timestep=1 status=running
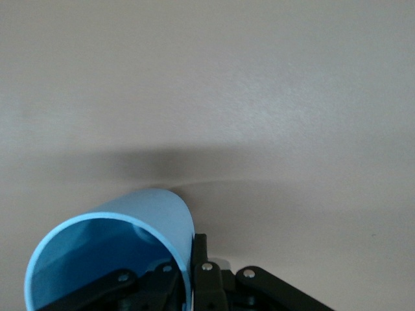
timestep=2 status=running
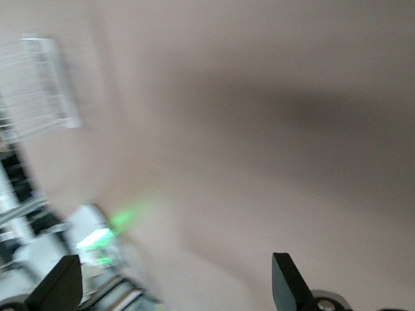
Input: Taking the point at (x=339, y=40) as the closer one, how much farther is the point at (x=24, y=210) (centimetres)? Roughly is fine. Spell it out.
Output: One hundred twenty-seven centimetres.
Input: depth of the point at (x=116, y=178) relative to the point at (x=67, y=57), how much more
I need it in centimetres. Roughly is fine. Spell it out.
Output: Eleven centimetres.
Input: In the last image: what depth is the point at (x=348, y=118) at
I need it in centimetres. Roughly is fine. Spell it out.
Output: Thirty-three centimetres.
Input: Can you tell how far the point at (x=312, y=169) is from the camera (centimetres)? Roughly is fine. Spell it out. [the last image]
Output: Thirty-eight centimetres.
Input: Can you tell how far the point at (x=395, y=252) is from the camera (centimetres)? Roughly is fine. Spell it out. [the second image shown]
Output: Thirty-six centimetres.
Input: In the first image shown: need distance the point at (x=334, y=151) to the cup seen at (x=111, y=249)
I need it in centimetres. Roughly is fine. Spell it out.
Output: Nineteen centimetres.
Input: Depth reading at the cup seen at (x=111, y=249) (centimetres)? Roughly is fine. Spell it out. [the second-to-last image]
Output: Eighteen centimetres.
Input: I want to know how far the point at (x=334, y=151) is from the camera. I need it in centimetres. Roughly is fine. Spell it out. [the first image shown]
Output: Twenty-one centimetres.
